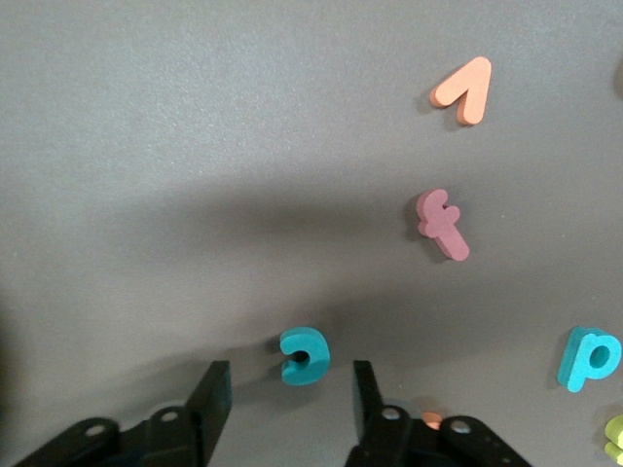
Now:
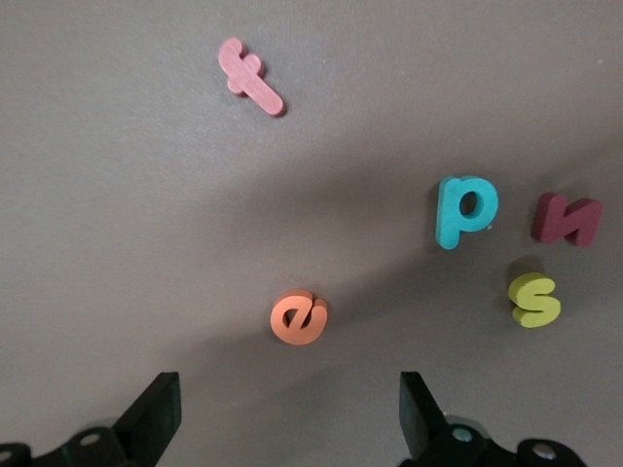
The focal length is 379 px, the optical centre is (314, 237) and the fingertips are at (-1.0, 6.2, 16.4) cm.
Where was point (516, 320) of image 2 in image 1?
[607, 454]
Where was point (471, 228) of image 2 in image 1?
[595, 376]
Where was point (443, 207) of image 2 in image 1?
[577, 356]
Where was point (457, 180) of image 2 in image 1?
[593, 335]
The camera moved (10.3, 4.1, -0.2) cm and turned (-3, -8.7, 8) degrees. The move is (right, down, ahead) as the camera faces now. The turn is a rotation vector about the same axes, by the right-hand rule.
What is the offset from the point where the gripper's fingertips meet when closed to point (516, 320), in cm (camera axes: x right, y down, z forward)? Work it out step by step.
In image 1: (607, 454)
Lens distortion: small
Corrected for the turn = (607, 454) rotated by (3, 8.7, -8) degrees = (733, 407)
Shift in x = 733 - 516 = 217 px
Pixels from centre = 733 - 314 = 419 px
Depth = (focal length * move right - pixels from centre * move ahead) / shift = (379 * 10.3 - 419 * (-0.2)) / 217 = (3903.7 - (-83.8)) / 217 = 3987.5 / 217 = 18.4 cm
Right of the camera = (x - centre x) * depth / focal length = (516 - 314) * 18.4 / 379 = 9.8 cm
Down from the camera = (y - centre y) * depth / focal length = (320 - 237) * 18.4 / 379 = 4.0 cm
From the fingertips = (right, down, depth) - fingertips = (9.8, 4.0, 18.4) - (-1.0, 6.2, 16.4) = (10.8, -2.2, 2.0) cm
Between the fingers? no
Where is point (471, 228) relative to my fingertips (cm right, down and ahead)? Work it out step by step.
In image 1: (595, 376)
Lens distortion: small
Corrected for the turn = (595, 376) rotated by (3, 8.7, -8) degrees = (709, 323)
Shift in x = 709 - 471 = 238 px
Pixels from centre = 709 - 314 = 395 px
Depth = (focal length * move right - pixels from centre * move ahead) / shift = (379 * 10.3 - 395 * (-0.2)) / 238 = (3903.7 - (-79)) / 238 = 3982.7 / 238 = 16.7 cm
Right of the camera = (x - centre x) * depth / focal length = (471 - 314) * 16.7 / 379 = 6.9 cm
Down from the camera = (y - centre y) * depth / focal length = (228 - 237) * 16.7 / 379 = -0.4 cm
From the fingertips = (right, down, depth) - fingertips = (6.9, -0.4, 16.7) - (-1.0, 6.2, 16.4) = (7.9, -6.6, 0.3) cm
Between the fingers? no
